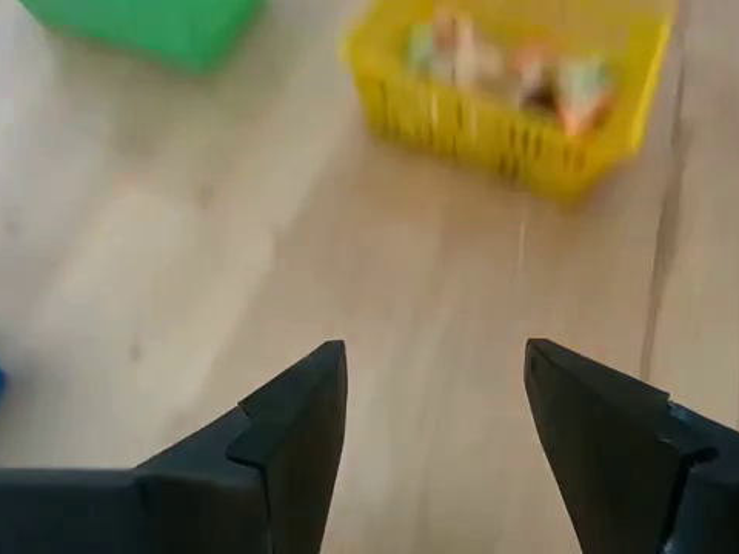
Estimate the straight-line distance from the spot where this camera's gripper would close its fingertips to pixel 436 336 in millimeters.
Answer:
129

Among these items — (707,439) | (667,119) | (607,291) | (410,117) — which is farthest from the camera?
(667,119)

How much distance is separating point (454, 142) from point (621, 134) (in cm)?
8.2

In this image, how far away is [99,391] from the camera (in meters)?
0.224

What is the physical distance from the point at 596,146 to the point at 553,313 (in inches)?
3.16

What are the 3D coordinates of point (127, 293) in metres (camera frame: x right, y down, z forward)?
(-0.117, 0.008, 0.245)

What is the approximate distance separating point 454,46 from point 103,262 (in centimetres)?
23.1

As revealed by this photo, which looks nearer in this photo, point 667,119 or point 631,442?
point 631,442

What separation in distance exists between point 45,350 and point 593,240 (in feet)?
0.901

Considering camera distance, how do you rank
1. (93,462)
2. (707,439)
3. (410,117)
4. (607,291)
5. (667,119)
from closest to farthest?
(707,439) < (93,462) < (607,291) < (410,117) < (667,119)

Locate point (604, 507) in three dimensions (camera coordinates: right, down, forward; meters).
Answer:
(0.035, 0.035, 0.073)

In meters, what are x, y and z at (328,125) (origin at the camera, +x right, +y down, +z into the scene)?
(-0.024, -0.089, 0.295)

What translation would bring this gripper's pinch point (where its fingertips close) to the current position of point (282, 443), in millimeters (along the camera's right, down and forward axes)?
(-26, 2, -42)

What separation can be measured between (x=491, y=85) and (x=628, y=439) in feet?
0.854

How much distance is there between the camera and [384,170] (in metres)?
0.281

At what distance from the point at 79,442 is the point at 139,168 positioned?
0.479 ft

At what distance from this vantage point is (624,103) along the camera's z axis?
257 millimetres

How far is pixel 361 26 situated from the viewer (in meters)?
0.256

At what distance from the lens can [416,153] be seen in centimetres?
28.6

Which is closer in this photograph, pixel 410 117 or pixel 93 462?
pixel 93 462

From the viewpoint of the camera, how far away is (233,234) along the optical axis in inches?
10.27

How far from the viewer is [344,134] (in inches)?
11.51

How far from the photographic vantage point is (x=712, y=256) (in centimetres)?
25.8

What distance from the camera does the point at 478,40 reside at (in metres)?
0.313

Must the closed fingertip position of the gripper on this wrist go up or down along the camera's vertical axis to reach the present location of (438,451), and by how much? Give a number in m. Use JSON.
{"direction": "down", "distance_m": 0.055}

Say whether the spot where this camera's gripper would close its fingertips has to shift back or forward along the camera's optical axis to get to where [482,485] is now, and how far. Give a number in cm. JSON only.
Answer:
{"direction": "forward", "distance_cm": 9.7}
